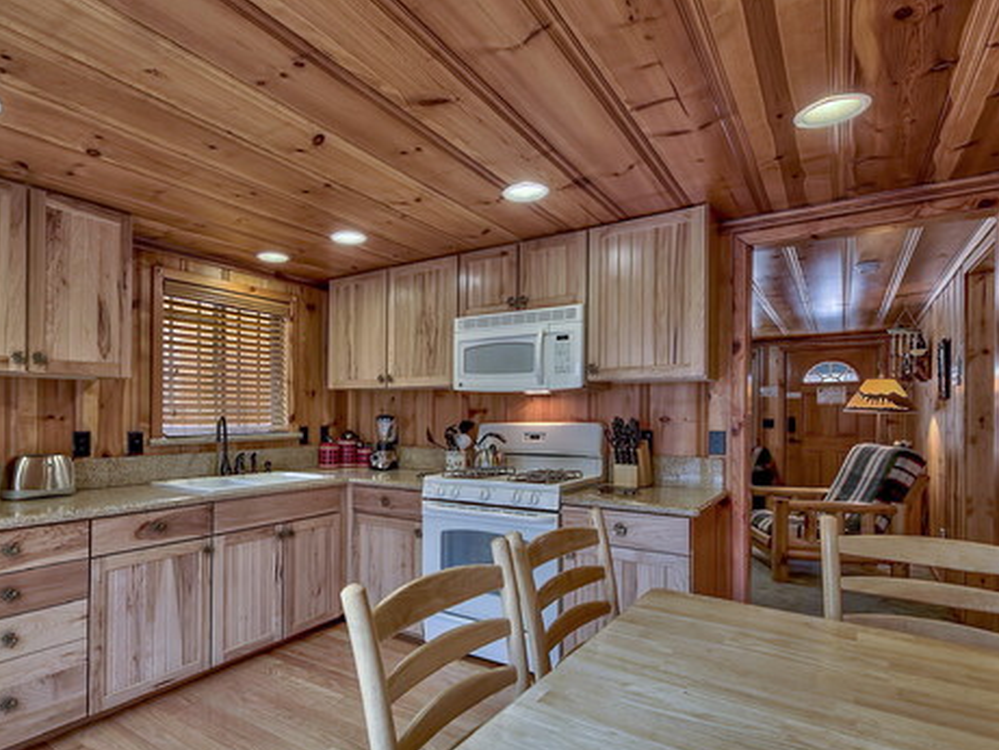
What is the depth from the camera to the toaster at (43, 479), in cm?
242.6
